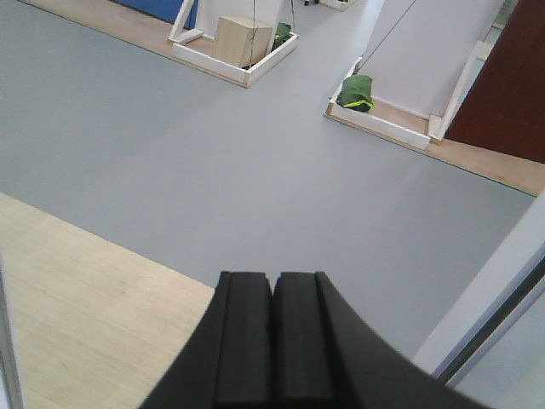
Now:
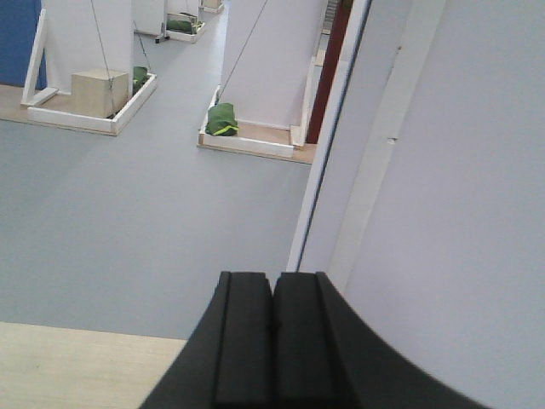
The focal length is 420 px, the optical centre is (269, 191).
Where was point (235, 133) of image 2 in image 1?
[367, 109]
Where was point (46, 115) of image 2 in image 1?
[188, 54]
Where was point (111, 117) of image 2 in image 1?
[247, 68]
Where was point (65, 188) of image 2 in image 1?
[188, 128]
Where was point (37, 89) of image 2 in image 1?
[185, 28]
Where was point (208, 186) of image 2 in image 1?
[326, 159]
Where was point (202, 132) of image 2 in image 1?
[332, 101]
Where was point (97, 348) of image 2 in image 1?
[181, 295]
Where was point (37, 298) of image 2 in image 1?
[138, 227]
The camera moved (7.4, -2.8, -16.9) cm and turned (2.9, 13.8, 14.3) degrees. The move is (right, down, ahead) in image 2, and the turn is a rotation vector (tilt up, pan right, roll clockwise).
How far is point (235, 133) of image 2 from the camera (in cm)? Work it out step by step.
Match in image 1: (367, 109)
Lens distortion: small
With the camera's turn undone = (367, 109) rotated by (-2.9, -13.8, -14.3) degrees = (245, 124)
Disparity in x = 245 - 235 = 10 px
Pixels from centre = 245 - 269 = -24 px
Depth = (focal length * move right - pixels from centre * move ahead) / disparity = (420 * 7.4 - (-24) * (-16.9)) / 10 = (3108 - 405.6) / 10 = 2702.4 / 10 = 270.2 cm
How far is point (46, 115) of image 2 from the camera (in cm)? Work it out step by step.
Match in image 1: (188, 54)
Lens distortion: small
With the camera's turn undone = (188, 54) rotated by (-2.9, -13.8, -14.3) degrees = (46, 105)
Disparity in y = 105 - 115 = -10 px
Pixels from centre = 105 - 191 = -86 px
Depth = (focal length * move down - pixels from centre * move ahead) / disparity = (420 * (-2.8) - (-86) * (-16.9)) / (-10) = (-1176 - 1453.4) / (-10) = -2629.4 / (-10) = 262.9 cm
